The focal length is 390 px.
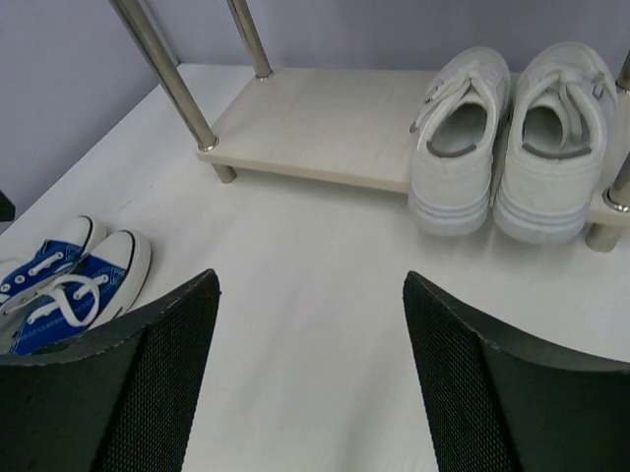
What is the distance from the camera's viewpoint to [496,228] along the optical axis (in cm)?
40.4

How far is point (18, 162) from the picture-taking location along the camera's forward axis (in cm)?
65.9

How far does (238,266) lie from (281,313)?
0.088 metres

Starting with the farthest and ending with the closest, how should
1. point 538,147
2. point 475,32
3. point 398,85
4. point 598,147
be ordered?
point 475,32 > point 398,85 > point 538,147 > point 598,147

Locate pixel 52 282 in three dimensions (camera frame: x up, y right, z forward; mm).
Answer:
(-54, -303, 438)

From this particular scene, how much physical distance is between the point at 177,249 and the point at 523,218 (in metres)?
0.400

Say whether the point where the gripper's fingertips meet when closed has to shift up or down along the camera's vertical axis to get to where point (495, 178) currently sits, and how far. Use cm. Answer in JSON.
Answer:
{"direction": "up", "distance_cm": 6.6}

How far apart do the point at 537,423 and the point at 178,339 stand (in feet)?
0.286

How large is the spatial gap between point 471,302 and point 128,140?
2.121 ft

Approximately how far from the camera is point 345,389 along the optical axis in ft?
1.132

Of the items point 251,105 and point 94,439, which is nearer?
point 94,439

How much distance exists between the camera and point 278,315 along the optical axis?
408 mm

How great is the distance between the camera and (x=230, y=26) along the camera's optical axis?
2.397 ft

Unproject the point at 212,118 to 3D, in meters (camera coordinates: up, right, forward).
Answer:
(0.207, -0.184, 0.678)

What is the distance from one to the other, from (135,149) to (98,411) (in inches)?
27.41

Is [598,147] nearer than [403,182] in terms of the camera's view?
Yes

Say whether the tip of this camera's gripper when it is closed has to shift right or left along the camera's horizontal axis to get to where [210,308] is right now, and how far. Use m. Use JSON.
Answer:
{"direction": "left", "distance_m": 0.035}

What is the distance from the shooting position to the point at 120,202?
1.958 ft

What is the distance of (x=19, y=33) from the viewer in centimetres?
61.9

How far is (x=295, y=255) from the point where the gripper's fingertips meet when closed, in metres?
0.300

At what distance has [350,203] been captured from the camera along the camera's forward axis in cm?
47.6

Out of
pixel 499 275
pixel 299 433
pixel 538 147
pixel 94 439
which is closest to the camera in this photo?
pixel 94 439

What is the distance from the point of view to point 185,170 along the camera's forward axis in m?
0.605

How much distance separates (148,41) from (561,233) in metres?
0.433

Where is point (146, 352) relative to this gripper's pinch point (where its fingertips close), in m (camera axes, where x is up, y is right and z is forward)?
(-0.009, -0.036, -0.062)

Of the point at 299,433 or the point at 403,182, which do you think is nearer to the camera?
the point at 299,433

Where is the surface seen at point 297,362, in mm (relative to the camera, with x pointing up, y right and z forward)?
(-122, -18, 371)
